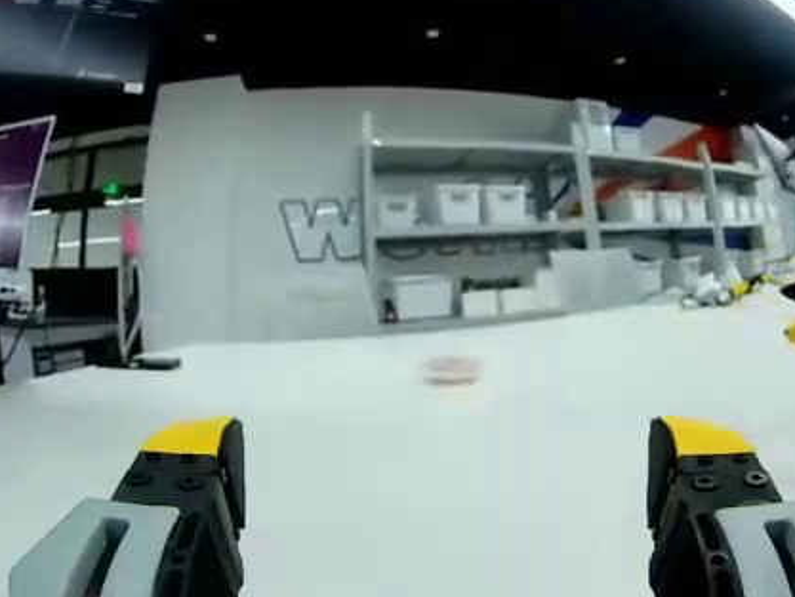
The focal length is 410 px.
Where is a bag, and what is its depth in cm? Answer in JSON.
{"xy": [454, 367], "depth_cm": 57.0}
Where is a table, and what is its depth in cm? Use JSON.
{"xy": [403, 418], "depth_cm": 35.6}
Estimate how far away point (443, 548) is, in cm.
14.3
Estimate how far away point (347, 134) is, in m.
3.096
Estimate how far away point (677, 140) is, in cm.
421.0
